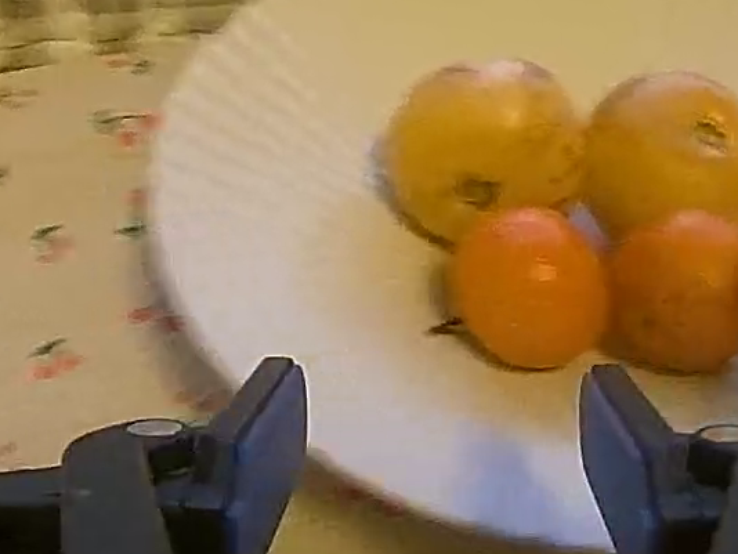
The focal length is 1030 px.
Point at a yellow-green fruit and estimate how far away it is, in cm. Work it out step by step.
Position in the image: (491, 136)
Edges: (385, 176), (578, 115)
Apparent size = √((578 - 385)² + (176 - 115)²) = 202 px
Actual size ≈ 5.0 cm
Depth = focal length · actual size / apparent size = 1030 · 5.0 / 202 = 25.5 cm
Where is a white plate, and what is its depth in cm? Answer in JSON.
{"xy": [277, 236], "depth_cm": 24.0}
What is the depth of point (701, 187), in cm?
24.8
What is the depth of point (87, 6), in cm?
31.6
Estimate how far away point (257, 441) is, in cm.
11.8
